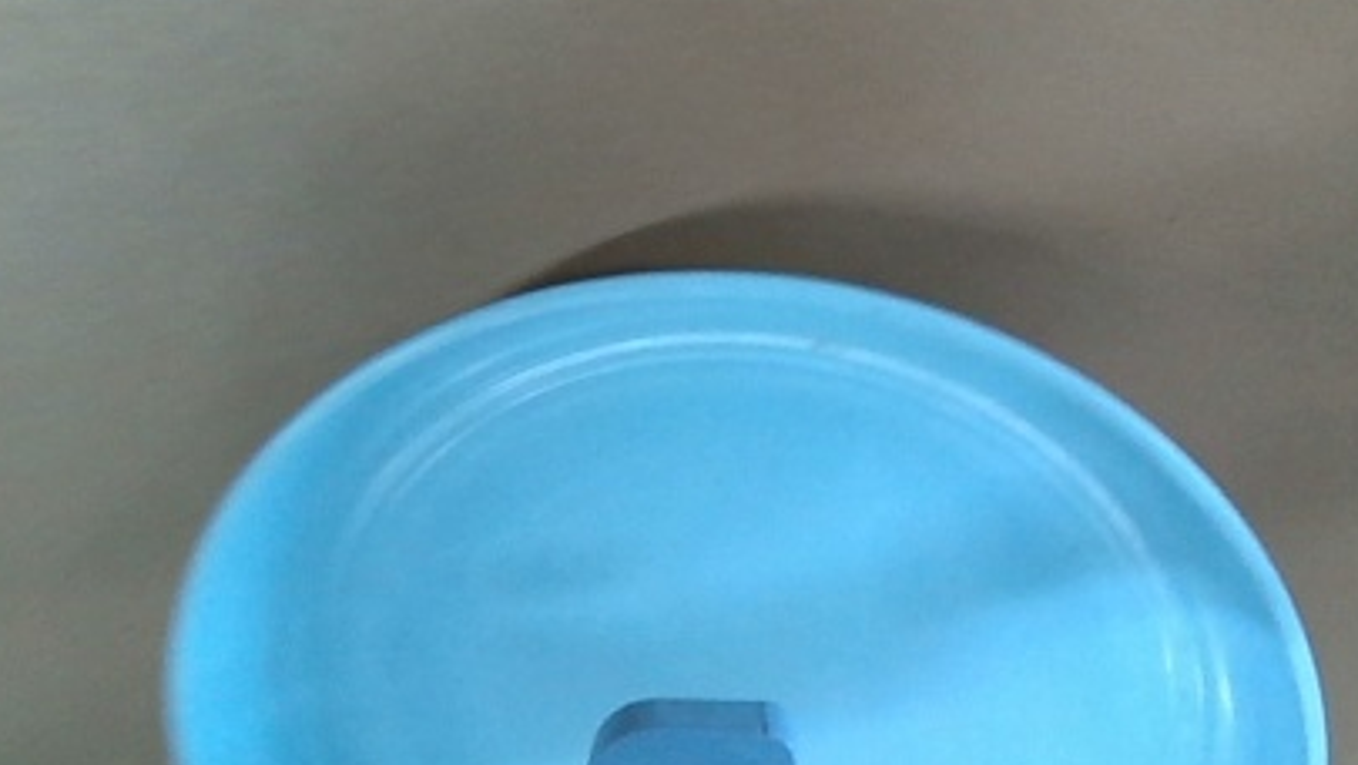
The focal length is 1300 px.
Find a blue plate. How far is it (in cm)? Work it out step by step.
Location: (829, 501)
Endpoints: (178, 623), (1318, 705)
Apparent span = √((1318 − 178)² + (705 − 623)²) = 1143 px
Physical span ≈ 18.6 cm
Distance from the camera = focal length × physical span ÷ apparent span = 1300 × 18.6 ÷ 1143 = 21.2 cm
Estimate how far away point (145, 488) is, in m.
0.23
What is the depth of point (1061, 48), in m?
0.19
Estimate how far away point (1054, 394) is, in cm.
19.1
